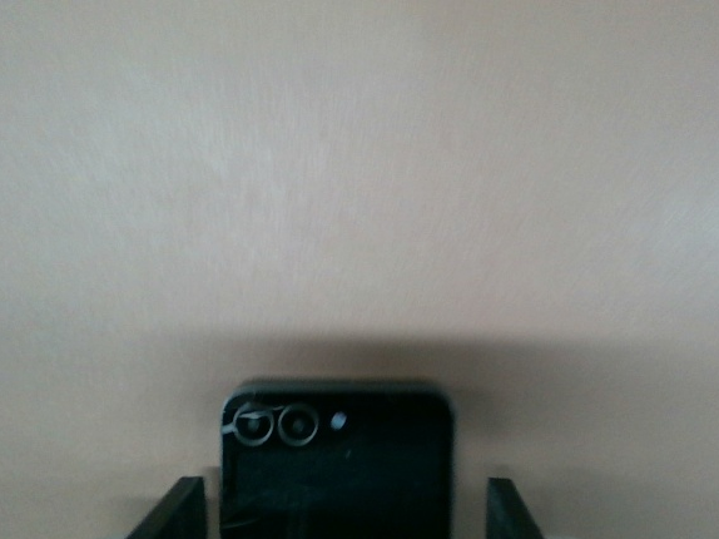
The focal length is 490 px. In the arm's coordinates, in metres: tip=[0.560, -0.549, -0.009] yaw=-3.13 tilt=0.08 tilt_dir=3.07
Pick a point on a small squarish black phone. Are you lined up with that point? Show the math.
Small squarish black phone: at (337, 464)
Where the gripper would land: (346, 489)
Error right in the picture ≈ -0.003 m
Error up in the picture ≈ 0.022 m
Picture right, in the arm's axes = (cos(yaw), sin(yaw)) = (cos(-3.13), sin(-3.13)) = (-1.000, -0.012)
Picture up, in the arm's axes = (-sin(yaw), cos(yaw)) = (0.012, -1.000)
Move = error right * picture right + error up * picture up = -0.003 * (-1.000, -0.012) + 0.022 * (0.012, -1.000) = (0.003, -0.022) m
Goal = tip + move = (0.560, -0.549) + (0.003, -0.022) = (0.563, -0.571) m
Length of the move = sqrt(0.003^2 + (-0.022)^2) = 0.022 m
Lined up (within 0.02 m)? 0.022 >= 0.02, so no
